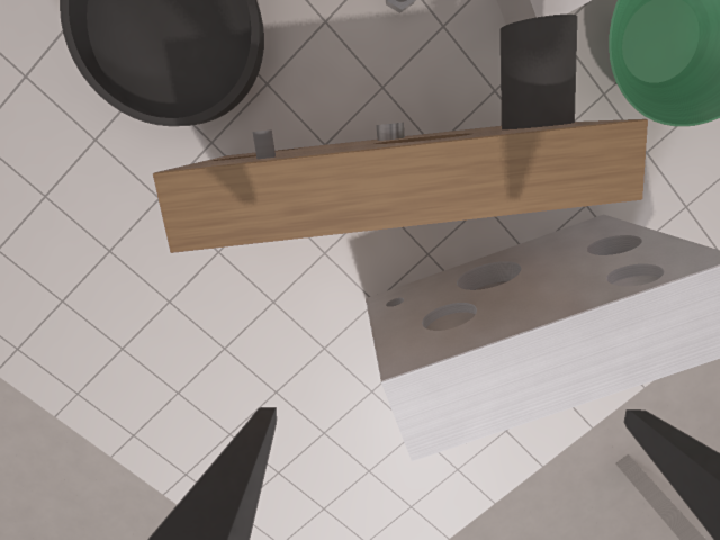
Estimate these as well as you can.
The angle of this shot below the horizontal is 73 degrees.
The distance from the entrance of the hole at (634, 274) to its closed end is 6 mm.
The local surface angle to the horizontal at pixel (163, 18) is 0 degrees.
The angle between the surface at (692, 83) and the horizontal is 52 degrees.
